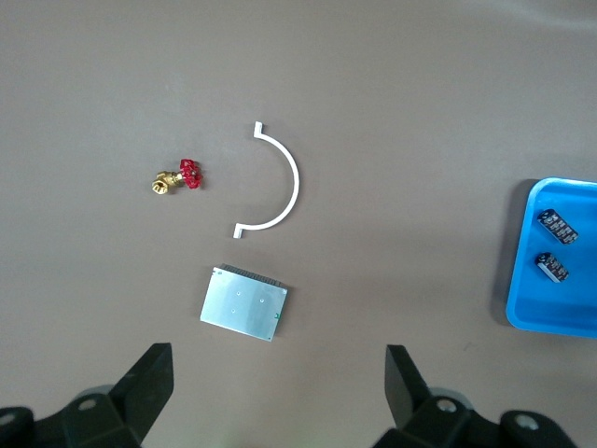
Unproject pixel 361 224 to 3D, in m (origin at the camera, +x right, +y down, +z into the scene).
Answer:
(0.105, -0.006, 0.633)

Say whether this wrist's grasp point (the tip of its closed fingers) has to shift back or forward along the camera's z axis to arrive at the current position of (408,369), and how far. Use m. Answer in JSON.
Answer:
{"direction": "back", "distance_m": 0.037}

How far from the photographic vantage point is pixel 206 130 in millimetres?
617

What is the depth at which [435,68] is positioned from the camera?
599mm

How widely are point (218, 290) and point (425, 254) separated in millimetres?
366

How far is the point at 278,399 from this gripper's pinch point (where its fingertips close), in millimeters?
576

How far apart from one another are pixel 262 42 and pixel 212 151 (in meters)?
0.199

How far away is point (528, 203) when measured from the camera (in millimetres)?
594

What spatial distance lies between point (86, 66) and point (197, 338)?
0.510 m

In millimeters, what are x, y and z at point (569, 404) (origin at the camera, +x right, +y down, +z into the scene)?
(499, 329, 669)

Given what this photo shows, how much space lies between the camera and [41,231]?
25.32 inches

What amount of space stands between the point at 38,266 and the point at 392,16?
2.480 feet

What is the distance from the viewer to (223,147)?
2.035 feet

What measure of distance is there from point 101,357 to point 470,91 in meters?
0.813

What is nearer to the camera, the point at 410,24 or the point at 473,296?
the point at 410,24

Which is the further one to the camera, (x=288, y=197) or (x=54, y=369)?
(x=54, y=369)

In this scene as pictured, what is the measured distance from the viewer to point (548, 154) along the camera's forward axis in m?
0.613

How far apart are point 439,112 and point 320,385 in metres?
0.530

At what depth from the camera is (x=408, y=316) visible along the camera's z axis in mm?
653

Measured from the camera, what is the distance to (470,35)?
591 mm

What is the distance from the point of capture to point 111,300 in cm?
65.8

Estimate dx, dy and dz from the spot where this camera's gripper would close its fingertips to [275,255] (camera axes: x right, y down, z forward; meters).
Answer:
(-0.036, -0.014, 0.478)

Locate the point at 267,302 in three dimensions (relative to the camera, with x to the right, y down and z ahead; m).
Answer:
(-0.058, 0.127, 0.614)

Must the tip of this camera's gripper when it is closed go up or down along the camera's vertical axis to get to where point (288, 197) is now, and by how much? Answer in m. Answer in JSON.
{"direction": "up", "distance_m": 0.115}
